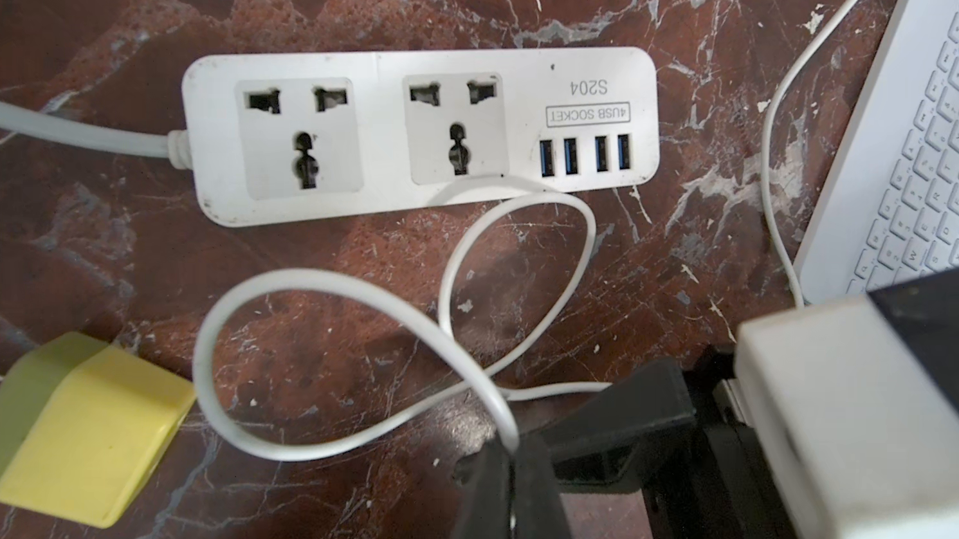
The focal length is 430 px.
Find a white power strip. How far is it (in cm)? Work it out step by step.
Location: (421, 130)
Endpoints: (190, 142), (657, 123)
Size in pixels = sqrt((657 - 190)^2 + (142 - 123)^2) = 467 px
Actual size ≈ 15.7 cm
Distance = focal length * actual size / size in pixels = 430 * 15.7 / 467 = 14.5 cm
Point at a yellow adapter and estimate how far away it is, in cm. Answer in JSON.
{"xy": [73, 433], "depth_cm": 13.1}
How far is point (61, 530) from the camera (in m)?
0.15
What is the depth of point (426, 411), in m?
0.18
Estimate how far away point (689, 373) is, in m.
0.15
